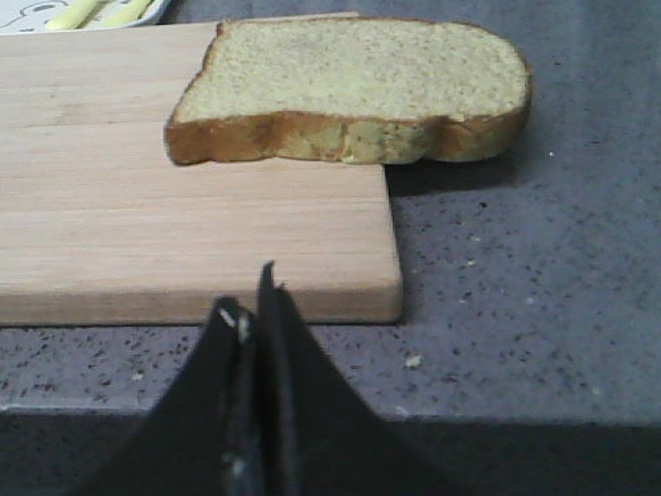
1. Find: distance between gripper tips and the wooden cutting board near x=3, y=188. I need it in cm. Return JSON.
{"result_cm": 17}
